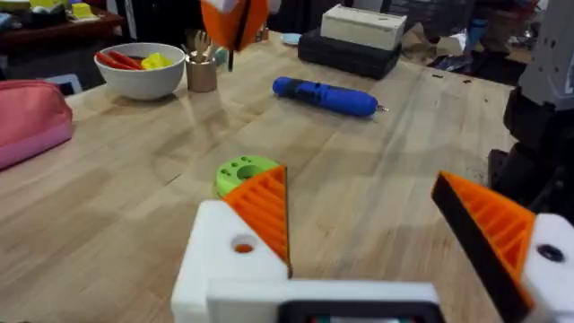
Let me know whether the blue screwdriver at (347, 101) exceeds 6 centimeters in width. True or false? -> false
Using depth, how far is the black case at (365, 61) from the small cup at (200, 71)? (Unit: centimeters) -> Just about 38.5 centimeters.
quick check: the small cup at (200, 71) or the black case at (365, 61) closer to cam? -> It looks like the small cup is nearer.
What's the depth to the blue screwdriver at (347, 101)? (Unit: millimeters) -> It's 597 millimeters away.
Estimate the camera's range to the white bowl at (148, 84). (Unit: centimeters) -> That's 55.6 centimeters.
